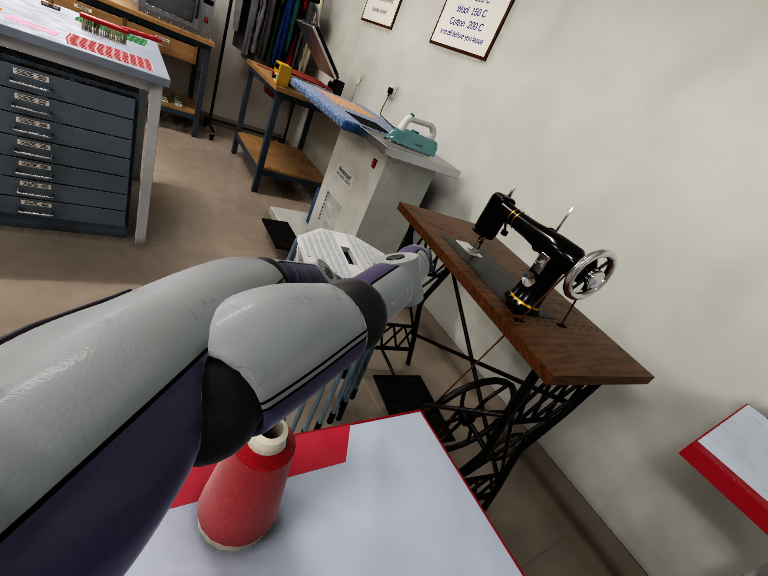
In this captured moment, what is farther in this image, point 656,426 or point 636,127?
point 636,127

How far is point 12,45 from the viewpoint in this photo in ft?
3.931

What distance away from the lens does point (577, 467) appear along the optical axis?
4.833 ft

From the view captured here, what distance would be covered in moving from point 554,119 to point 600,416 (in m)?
1.236

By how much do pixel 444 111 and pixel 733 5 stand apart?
123.8cm

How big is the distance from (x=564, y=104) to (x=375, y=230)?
103.8 centimetres

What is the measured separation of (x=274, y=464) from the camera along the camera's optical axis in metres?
0.261

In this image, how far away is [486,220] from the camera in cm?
111.5

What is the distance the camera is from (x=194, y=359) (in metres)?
0.071

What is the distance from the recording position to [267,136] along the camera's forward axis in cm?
259.6

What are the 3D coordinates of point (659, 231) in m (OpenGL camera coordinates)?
(0.954, 0.196, -1.289)

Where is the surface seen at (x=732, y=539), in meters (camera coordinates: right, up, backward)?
(1.039, -0.750, -1.111)

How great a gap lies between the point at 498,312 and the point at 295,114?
12.130ft

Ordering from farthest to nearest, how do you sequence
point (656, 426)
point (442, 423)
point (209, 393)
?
point (656, 426)
point (442, 423)
point (209, 393)

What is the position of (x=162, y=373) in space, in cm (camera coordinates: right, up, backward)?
(-3.8, -1.5, -6.3)

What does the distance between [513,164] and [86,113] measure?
177.6 cm

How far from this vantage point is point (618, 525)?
4.432ft

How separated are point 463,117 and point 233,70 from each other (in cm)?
267.6

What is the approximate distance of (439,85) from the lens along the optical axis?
2.184 meters

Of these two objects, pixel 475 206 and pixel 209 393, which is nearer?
pixel 209 393

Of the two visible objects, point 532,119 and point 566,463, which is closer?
point 566,463

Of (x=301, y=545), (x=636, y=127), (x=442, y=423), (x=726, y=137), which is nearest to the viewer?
(x=301, y=545)

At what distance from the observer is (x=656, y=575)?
1.255m
